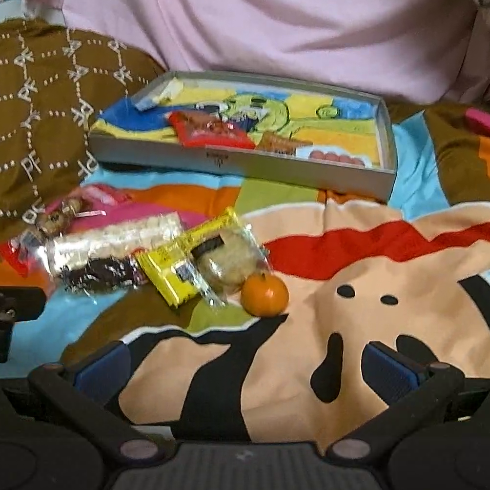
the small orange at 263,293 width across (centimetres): 3.7
